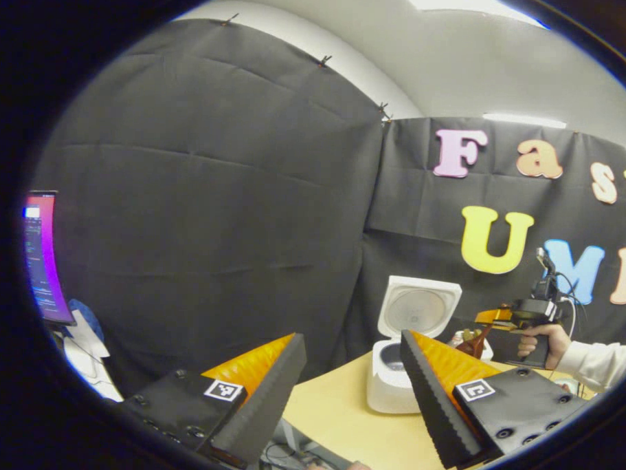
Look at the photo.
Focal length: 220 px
- How far apart, point to point, are the surface at (358,91) and the surface at (368,235)?
1. 35.0cm 2. 103.5cm 3. 177.8cm 4. 60.2cm
- 2.
- Check which of the surface at (176,300) and the surface at (259,279) is farther from the camera.
1. the surface at (259,279) 2. the surface at (176,300)
- 1.
- In three-dimensional space, how far apart are the surface at (356,107) and the surface at (259,279)?
1. 223.8cm 2. 115.5cm
- 2.
- Range to the surface at (358,91)?
1. 316.5cm 2. 106.9cm 3. 220.4cm 4. 153.5cm
- 2.
